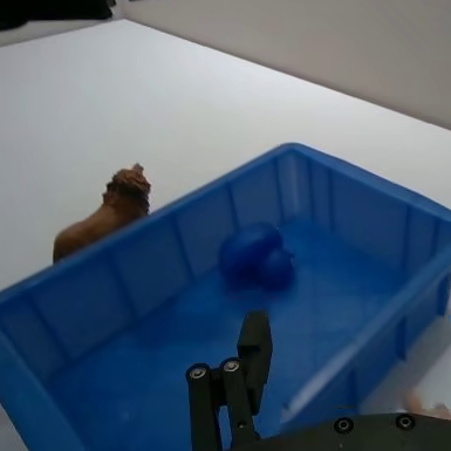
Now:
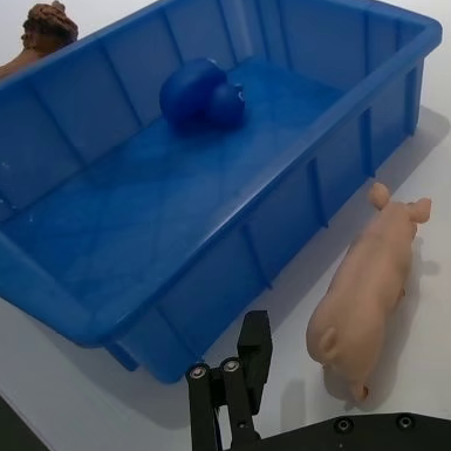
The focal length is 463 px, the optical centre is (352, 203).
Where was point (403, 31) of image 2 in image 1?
[441, 226]
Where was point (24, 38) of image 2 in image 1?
[105, 195]
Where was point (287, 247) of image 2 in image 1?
hidden
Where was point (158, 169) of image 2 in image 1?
[205, 327]
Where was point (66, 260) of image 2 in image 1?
[111, 421]
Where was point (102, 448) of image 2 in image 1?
out of view
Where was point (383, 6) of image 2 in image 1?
[424, 201]
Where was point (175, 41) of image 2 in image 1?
[234, 207]
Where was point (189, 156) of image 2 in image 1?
[234, 316]
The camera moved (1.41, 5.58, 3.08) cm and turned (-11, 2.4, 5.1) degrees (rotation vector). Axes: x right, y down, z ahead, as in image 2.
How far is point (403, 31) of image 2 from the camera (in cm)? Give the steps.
In image 1: (441, 226)
Lens distortion: small
Without the rotation = (441, 226) rotated by (11, -2.4, -5.1) degrees = (420, 130)
Parallax in y = 130 - 31 = 99 px
Pixels from centre = 130 - 203 = -73 px
Depth = (focal length * move down - pixels from centre * move ahead) / parallax = (463 * 5.58 - (-73) * 3.08) / 99 = (2583.54 - (-224.84)) / 99 = 2808.38 / 99 = 28.4 cm
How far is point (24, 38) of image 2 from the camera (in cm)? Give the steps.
In image 1: (105, 195)
Lens distortion: too large to triangulate
Depth by eye: about 30.6 cm
